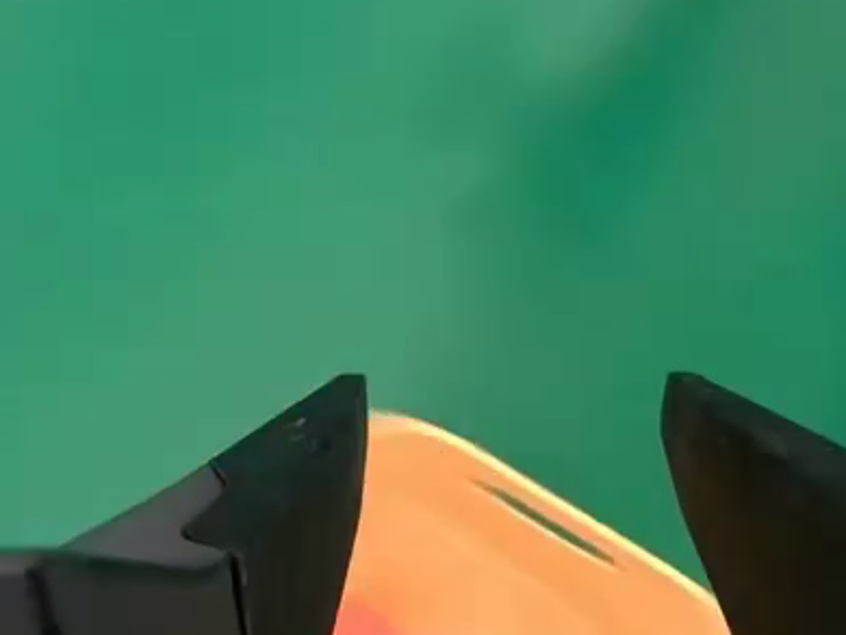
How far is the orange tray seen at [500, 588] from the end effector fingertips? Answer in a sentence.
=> The orange tray is 170 millimeters away.
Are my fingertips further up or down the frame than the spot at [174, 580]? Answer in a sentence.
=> In the frame, the fingertips appear further up.
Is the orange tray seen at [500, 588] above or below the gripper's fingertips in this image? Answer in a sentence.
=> The orange tray seen at [500, 588] appears below the gripper's fingertips in the image.
